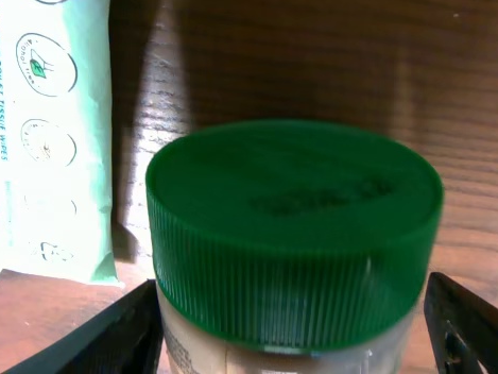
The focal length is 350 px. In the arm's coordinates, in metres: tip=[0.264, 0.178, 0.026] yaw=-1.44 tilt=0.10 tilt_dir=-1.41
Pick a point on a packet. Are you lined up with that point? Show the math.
Packet: pixel (31, 53)
Spot straight below the gripper: (279, 231)
Error right in the image: about -0.053 m
Error up in the image: about 0.065 m
Image right, in the arm's axes = (cos(yaw), sin(yaw)) = (cos(-1.44), sin(-1.44)) = (0.130, -0.991)
Image up, in the arm's axes = (-sin(yaw), cos(yaw)) = (0.991, 0.130)
Move = error right * image right + error up * image up = -0.053 * (0.130, -0.991) + 0.065 * (0.991, 0.130) = (0.058, 0.061) m
Goal = tip + move = (0.264, 0.178) + (0.058, 0.061) = (0.322, 0.239) m
Length of the move = sqrt(0.058^2 + 0.061^2) = 0.084 m
Lined up (within 0.02 m)? 0.084 >= 0.02, so no
